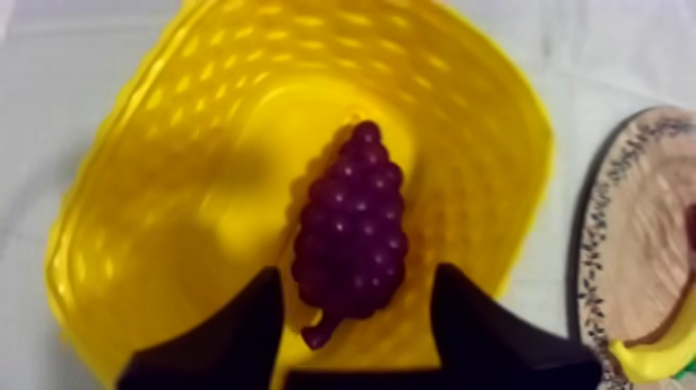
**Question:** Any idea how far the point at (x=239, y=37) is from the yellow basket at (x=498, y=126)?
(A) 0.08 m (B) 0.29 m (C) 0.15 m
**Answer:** (C) 0.15 m

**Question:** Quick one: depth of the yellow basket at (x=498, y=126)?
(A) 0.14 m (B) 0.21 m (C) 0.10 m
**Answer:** (B) 0.21 m

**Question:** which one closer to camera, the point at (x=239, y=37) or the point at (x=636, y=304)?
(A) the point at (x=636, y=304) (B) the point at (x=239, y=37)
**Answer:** (B) the point at (x=239, y=37)

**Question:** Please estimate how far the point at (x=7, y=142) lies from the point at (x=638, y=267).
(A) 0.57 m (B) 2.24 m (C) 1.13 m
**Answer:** (A) 0.57 m

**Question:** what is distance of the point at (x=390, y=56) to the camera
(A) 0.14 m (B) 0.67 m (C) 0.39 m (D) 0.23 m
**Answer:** (D) 0.23 m

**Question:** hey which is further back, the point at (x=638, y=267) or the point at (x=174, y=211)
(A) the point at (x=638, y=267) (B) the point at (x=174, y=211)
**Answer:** (A) the point at (x=638, y=267)

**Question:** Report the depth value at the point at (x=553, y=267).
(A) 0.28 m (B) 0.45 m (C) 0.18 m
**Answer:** (A) 0.28 m

